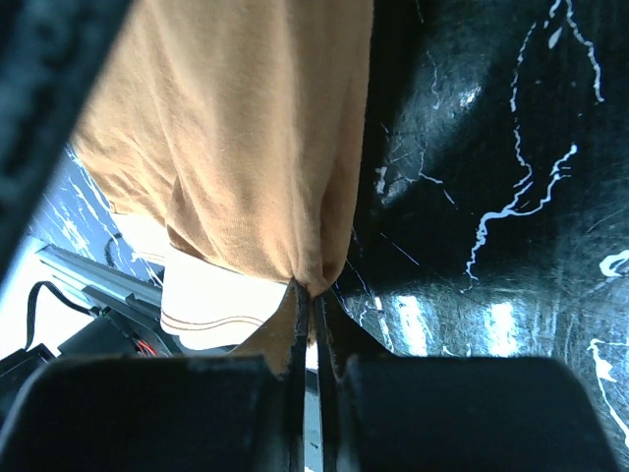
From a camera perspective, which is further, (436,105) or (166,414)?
(436,105)

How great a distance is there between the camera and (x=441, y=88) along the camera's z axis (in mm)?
80

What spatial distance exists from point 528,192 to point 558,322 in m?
0.036

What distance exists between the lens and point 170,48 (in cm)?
11.0

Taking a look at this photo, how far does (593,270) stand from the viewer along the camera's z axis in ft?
0.270

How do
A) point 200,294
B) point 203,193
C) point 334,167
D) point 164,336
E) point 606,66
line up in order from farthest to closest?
point 164,336 → point 200,294 → point 203,193 → point 334,167 → point 606,66

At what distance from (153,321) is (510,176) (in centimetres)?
34.5

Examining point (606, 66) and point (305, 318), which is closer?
point (606, 66)

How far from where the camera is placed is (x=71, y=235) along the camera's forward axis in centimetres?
37.1

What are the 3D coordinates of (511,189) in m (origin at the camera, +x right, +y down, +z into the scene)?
(0.042, -0.011, 0.083)

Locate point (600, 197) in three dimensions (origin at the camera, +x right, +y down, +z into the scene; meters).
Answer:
(0.054, -0.008, 0.073)

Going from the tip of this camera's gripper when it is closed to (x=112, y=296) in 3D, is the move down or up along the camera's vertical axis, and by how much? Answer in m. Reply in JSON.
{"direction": "down", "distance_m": 0.040}

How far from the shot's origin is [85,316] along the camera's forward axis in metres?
0.473

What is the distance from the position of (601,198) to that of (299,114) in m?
0.068

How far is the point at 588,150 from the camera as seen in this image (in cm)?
7.0

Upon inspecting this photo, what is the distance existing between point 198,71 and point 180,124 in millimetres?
22

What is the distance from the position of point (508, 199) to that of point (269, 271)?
0.083 metres

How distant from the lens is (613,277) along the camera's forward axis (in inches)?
3.17

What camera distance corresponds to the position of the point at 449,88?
0.079 meters

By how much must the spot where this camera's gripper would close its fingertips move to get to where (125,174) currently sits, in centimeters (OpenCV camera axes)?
(-9.5, -5.2, 4.3)

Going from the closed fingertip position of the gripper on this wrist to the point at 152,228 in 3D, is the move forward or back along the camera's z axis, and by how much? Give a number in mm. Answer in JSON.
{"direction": "forward", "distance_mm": 60}

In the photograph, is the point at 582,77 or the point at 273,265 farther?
the point at 273,265

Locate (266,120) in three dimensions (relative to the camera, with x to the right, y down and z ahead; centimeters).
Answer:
(-1.4, -3.3, 10.6)

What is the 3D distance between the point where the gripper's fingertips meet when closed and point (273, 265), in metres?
0.022

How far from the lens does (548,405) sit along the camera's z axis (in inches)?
1.25

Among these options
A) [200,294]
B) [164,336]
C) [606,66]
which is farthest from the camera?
[164,336]
